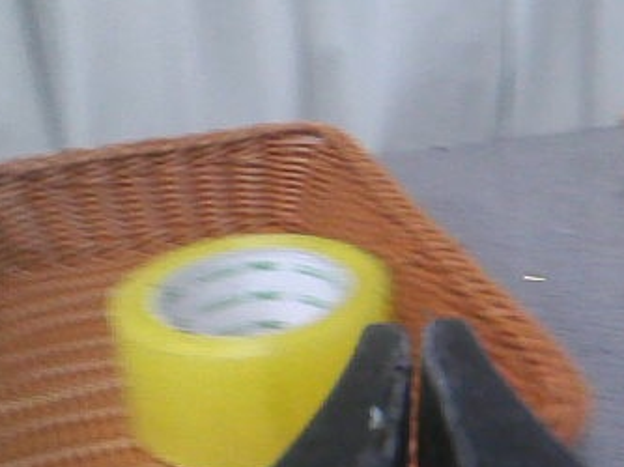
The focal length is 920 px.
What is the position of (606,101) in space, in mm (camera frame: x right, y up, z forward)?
(257, 115, 780)

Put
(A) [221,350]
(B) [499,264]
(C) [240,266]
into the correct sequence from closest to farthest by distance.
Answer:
1. (A) [221,350]
2. (C) [240,266]
3. (B) [499,264]

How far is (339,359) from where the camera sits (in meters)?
0.358

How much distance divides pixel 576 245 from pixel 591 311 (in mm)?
84

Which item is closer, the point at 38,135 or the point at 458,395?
the point at 458,395

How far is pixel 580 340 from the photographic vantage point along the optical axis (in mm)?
458

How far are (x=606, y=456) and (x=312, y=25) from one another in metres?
0.436

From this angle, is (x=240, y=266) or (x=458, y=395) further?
(x=240, y=266)

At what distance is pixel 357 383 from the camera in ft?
0.310

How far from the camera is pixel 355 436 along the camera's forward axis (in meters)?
0.084

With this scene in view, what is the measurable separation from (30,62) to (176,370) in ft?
1.260

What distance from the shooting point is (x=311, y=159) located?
0.567 m

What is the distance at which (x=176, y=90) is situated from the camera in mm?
693

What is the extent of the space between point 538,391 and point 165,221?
0.308 metres

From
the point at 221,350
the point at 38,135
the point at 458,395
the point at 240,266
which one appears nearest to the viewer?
the point at 458,395

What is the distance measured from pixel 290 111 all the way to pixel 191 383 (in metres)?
0.398

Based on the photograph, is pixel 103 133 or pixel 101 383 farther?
pixel 103 133

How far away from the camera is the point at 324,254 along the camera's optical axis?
41.7cm

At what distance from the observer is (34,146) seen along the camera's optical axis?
691 millimetres

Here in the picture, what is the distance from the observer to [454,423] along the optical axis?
0.085 meters

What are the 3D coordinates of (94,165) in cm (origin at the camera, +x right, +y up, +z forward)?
(-12.6, 4.0, 55.4)

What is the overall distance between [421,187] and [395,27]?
12.6 cm

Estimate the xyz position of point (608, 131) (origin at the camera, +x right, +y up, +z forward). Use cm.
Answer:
(25.1, 8.6, 75.8)
